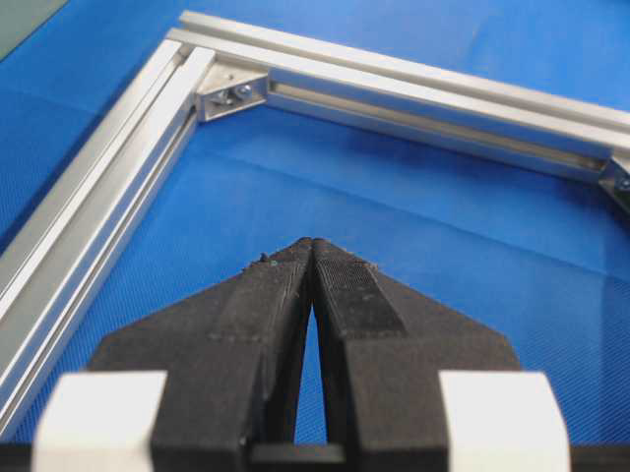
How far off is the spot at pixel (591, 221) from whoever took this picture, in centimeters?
The spot at pixel (591, 221) sits about 31.4 centimeters away.

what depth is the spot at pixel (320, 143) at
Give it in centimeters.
Approximately 33.6 centimeters.

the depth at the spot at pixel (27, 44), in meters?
Close to 0.371 meters.

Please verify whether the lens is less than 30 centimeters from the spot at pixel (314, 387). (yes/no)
Yes.

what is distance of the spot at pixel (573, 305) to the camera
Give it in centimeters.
28.1 centimeters, roughly.

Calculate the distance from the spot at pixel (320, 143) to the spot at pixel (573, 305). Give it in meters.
Straight line: 0.149 meters.

